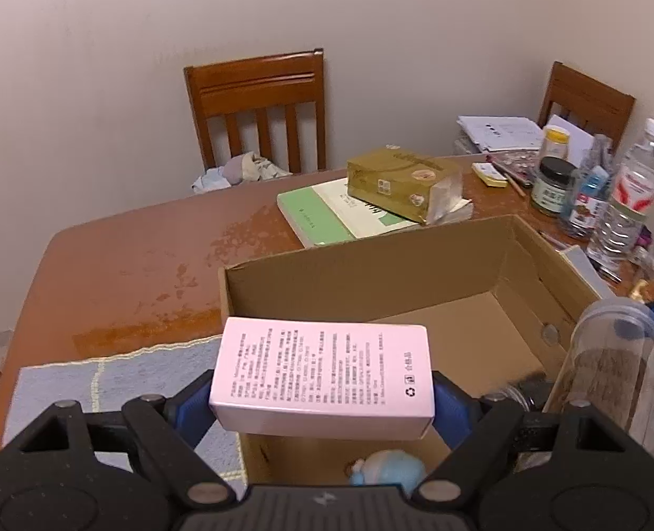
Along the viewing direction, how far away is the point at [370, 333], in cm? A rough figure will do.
I'd estimate 14 centimeters.
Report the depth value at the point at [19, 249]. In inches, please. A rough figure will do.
Close to 42 inches.
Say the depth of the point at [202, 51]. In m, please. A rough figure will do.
0.93 meters or so.
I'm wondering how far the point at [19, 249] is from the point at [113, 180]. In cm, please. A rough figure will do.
It comes to 47 centimeters.
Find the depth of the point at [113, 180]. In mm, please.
Estimated at 1065 millimeters.
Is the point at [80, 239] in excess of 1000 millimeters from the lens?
No
